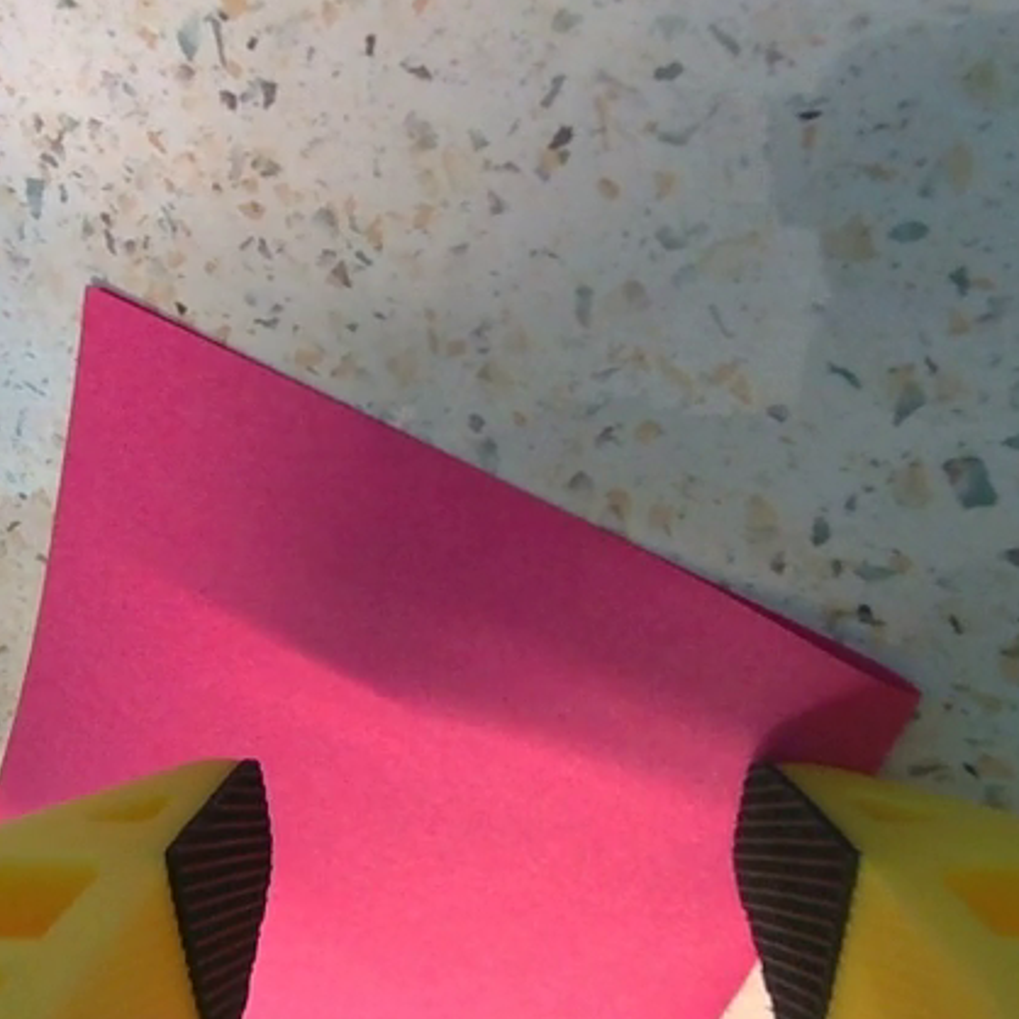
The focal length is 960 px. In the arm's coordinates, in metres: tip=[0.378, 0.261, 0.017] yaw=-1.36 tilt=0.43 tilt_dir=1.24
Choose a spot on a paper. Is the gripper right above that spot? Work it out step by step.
Paper: pixel (444, 666)
Where the gripper would land: (533, 768)
Offset right in the image: about -0.009 m
Offset up in the image: about 0.010 m
Image right, in the arm's axes = (cos(yaw), sin(yaw)) = (cos(-1.36), sin(-1.36)) = (0.209, -0.978)
Image up, in the arm's axes = (-sin(yaw), cos(yaw)) = (0.978, 0.209)
Move = offset right * image right + offset up * image up = -0.009 * (0.209, -0.978) + 0.010 * (0.978, 0.209) = (0.008, 0.011) m
New position = tip + move = (0.378, 0.261) + (0.008, 0.011) = (0.386, 0.272) m
Distance to move = sqrt(0.008^2 + 0.011^2) = 0.014 m
Lined up (within 0.02 m)? 0.014 < 0.02, so yes
